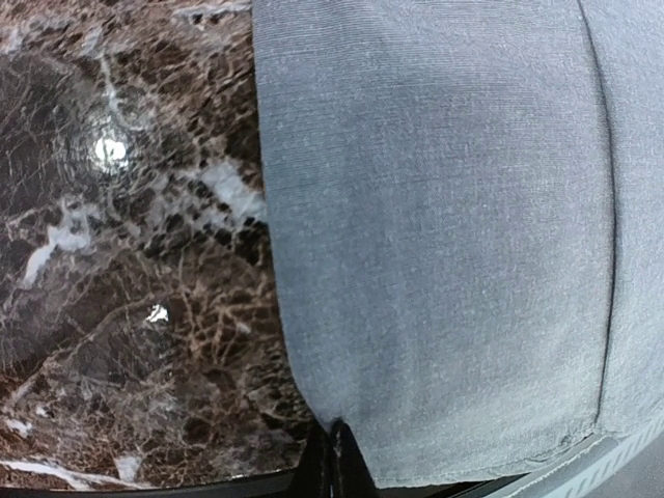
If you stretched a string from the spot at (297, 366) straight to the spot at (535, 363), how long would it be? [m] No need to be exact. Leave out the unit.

0.08

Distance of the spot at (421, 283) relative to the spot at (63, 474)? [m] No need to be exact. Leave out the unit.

0.13

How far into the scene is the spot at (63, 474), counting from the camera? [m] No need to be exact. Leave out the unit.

0.08

